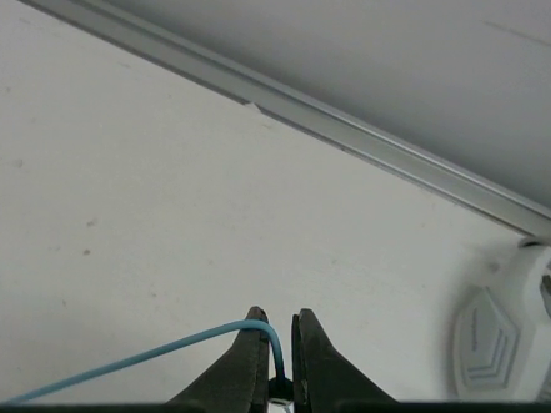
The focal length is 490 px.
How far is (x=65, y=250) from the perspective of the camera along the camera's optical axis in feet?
1.401

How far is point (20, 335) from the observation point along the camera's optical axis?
1.287ft

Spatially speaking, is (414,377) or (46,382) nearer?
(46,382)

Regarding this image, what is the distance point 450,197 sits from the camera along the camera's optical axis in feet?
1.676

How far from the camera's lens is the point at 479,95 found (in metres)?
0.474

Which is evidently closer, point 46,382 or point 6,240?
point 46,382

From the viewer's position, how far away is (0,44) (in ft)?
1.659

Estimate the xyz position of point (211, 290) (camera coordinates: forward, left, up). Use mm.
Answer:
(429, 56, -74)

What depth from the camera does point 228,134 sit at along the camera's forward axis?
0.499 meters

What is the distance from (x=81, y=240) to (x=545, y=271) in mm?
396

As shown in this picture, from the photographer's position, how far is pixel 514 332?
14.28 inches

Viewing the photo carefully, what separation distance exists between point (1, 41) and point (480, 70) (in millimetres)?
466

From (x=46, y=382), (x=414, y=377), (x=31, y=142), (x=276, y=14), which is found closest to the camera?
(x=46, y=382)

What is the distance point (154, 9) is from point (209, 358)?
0.389 meters

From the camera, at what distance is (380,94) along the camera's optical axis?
527mm

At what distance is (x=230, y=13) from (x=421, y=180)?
264 mm

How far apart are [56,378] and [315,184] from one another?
286mm

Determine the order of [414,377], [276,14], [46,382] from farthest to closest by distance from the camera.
1. [276,14]
2. [414,377]
3. [46,382]

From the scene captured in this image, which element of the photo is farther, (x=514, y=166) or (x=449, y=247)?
(x=514, y=166)

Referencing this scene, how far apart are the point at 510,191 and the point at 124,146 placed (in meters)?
0.409

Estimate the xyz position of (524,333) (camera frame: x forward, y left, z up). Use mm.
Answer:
(357, -187, -96)

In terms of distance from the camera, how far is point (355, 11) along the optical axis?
18.15 inches

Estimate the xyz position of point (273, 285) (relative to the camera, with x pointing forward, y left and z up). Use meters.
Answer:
(0.438, 0.002, -0.071)
